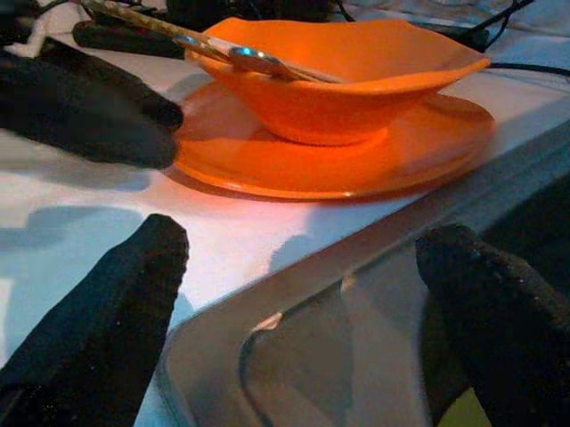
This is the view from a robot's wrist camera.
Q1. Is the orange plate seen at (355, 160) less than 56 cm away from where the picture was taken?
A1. Yes

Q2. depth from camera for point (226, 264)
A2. 16 cm

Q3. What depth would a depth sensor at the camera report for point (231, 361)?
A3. 12 cm

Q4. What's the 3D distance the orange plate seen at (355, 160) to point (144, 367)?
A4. 18 cm

